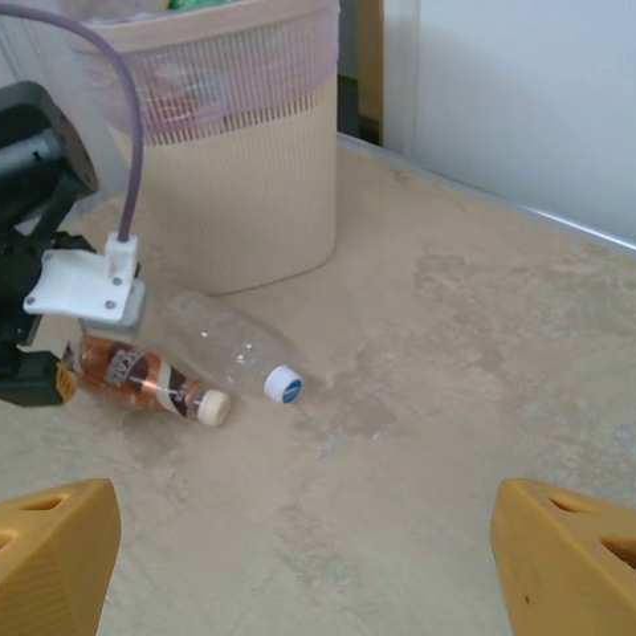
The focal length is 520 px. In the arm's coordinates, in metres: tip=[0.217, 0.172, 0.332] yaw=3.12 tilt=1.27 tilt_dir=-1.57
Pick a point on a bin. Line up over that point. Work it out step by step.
Bin: pixel (235, 78)
Where the gripper would land: below the picture
Error right in the picture ≈ -0.065 m
Error up in the picture ≈ 0.400 m
Picture right, in the arm's axes = (cos(yaw), sin(yaw)) = (cos(3.12), sin(3.12)) = (-1.000, 0.022)
Picture up, in the arm's axes = (-sin(yaw), cos(yaw)) = (-0.022, -1.000)
Move = error right × picture right + error up × picture up = -0.065 × (-1.000, 0.022) + 0.400 × (-0.022, -1.000) = (0.056, -0.401) m
New position = tip + move = (0.217, 0.172) + (0.056, -0.401) = (0.273, -0.229) m
Length of the move = √(0.056² + (-0.401)²) = 0.405 m
Lined up to begin with (within 0.02 m)? 0.405 ≥ 0.02, so no
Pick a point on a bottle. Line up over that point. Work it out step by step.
Bottle: pixel (121, 371)
Where the gripper would land: below the picture
Error right in the picture ≈ -0.193 m
Error up in the picture ≈ 0.259 m
Picture right, in the arm's axes = (cos(yaw), sin(yaw)) = (cos(3.12), sin(3.12)) = (-1.000, 0.022)
Picture up, in the arm's axes = (-sin(yaw), cos(yaw)) = (-0.022, -1.000)
Move = error right × picture right + error up × picture up = -0.193 × (-1.000, 0.022) + 0.259 × (-0.022, -1.000) = (0.187, -0.263) m
New position = tip + move = (0.217, 0.172) + (0.187, -0.263) = (0.404, -0.091) m
Length of the move = √(0.187² + (-0.263)²) = 0.323 m
Lined up to begin with (within 0.02 m)? 0.323 ≥ 0.02, so no
